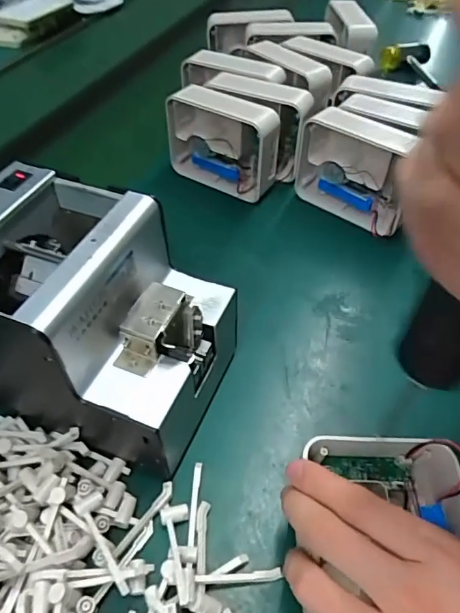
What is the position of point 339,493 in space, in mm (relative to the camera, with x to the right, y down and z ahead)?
(58, 99, 246)

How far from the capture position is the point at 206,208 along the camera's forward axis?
21.56 inches

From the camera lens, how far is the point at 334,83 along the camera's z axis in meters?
0.56

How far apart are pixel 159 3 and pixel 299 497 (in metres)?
1.19

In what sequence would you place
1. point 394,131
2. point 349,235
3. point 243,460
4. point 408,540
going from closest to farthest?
point 408,540 < point 243,460 < point 394,131 < point 349,235

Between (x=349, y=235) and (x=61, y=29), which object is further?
(x=61, y=29)

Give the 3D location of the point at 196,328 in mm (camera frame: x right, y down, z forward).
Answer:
(-23, 15, 320)

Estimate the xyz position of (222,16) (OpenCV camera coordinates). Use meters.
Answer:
(-0.011, -0.398, 0.643)

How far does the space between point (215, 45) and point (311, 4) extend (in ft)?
1.71

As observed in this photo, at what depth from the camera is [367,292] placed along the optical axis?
17.62 inches

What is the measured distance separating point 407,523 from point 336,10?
710mm

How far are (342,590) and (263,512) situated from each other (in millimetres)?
105

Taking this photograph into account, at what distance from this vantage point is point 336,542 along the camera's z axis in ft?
0.77

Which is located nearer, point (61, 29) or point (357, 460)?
point (357, 460)

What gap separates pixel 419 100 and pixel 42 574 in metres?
0.53

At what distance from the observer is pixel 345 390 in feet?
1.24

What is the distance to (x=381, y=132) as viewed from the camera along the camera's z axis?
0.46 meters

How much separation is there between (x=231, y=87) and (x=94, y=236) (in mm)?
323

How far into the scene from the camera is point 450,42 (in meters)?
0.77

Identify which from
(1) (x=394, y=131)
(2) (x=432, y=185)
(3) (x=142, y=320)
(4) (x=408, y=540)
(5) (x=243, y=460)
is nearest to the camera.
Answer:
(2) (x=432, y=185)

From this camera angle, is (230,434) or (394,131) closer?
(230,434)

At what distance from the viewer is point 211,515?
31.7 centimetres

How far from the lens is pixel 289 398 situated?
1.233 ft
